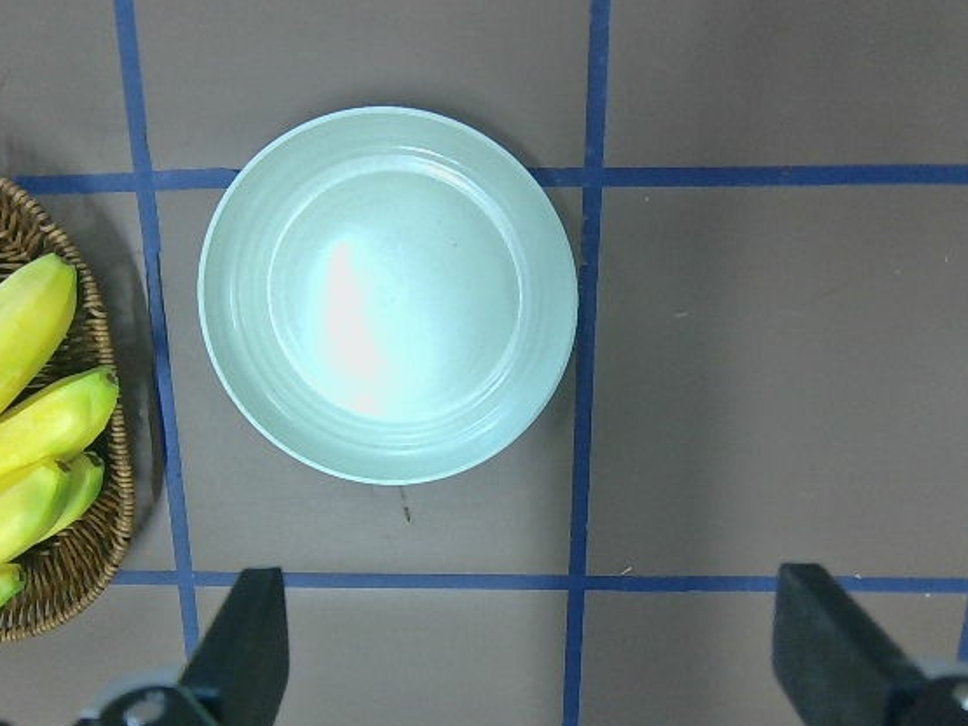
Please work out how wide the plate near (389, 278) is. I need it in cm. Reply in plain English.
I'd estimate 19.7 cm.
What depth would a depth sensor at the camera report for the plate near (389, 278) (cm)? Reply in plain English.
That's 44.0 cm.
